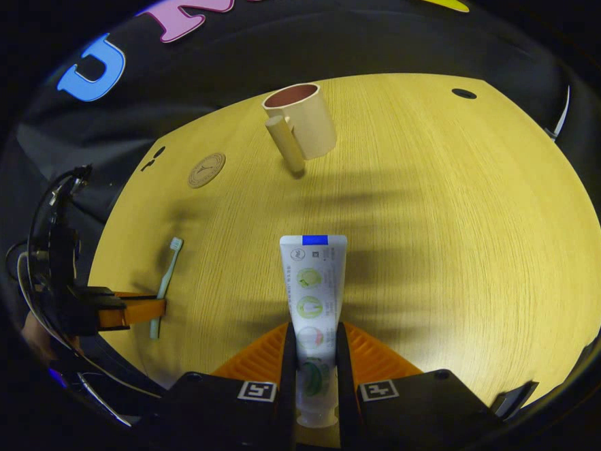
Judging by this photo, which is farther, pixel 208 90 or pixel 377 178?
pixel 208 90

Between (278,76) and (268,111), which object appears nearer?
(268,111)

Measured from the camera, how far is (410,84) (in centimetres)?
34.5

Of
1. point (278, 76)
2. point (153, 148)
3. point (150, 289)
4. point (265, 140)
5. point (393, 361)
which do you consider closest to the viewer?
point (393, 361)

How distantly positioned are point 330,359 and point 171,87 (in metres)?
0.75

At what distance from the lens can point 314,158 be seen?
30.7cm

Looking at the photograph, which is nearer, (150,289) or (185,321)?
(185,321)

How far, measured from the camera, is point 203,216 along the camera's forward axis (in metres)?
0.33

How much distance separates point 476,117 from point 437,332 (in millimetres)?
390

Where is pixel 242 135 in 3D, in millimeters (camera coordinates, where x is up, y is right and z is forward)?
(216, -125, 420)

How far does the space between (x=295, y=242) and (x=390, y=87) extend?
46.9 centimetres

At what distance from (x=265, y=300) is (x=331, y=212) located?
0.14 m

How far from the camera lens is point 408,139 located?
26.8 centimetres

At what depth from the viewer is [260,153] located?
361mm

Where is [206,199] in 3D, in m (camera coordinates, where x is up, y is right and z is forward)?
(0.051, -0.161, 0.348)

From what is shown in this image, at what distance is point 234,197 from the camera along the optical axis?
1.064 ft

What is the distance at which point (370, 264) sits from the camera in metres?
0.21

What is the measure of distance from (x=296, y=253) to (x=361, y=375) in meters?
0.08

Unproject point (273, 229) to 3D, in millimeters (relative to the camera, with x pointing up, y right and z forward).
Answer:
(-5, -33, 268)

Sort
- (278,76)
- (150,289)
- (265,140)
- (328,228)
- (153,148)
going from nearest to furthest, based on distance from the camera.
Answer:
(328,228) → (150,289) → (265,140) → (278,76) → (153,148)

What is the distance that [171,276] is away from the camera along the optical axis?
0.29m

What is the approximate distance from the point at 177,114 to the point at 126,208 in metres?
0.39

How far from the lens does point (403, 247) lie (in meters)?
0.20
